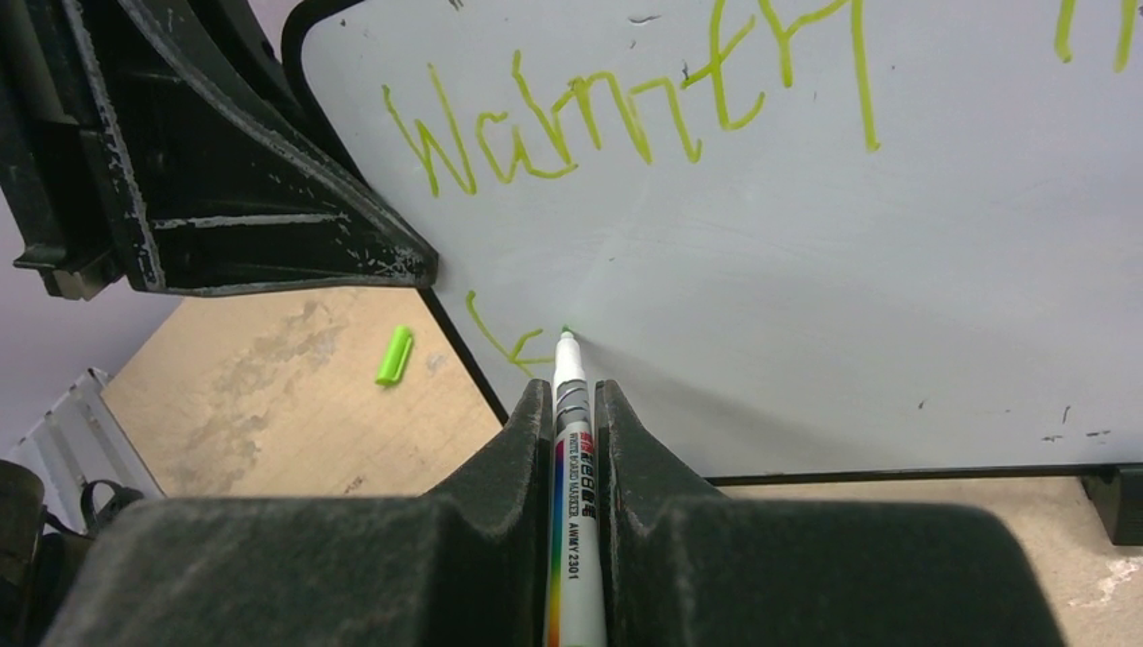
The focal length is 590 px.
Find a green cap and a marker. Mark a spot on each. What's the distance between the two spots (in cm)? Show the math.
Green cap: at (391, 371), depth: about 38.0 cm
Marker: at (581, 566), depth: about 9.0 cm
Offset in the image plane: about 12.4 cm
Depth offset = 38.0 - 9.0 = 29.0 cm
Distance = sqrt(offset in the image plane^2 + depth offset^2) = sqrt(12.4^2 + 29.0^2) = 31.5 cm
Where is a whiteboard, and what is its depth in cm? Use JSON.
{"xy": [843, 279], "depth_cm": 16.7}
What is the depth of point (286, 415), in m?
0.41
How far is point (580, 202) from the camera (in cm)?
17.1
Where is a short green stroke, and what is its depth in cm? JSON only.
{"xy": [518, 363], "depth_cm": 22.3}
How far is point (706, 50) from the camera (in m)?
0.14
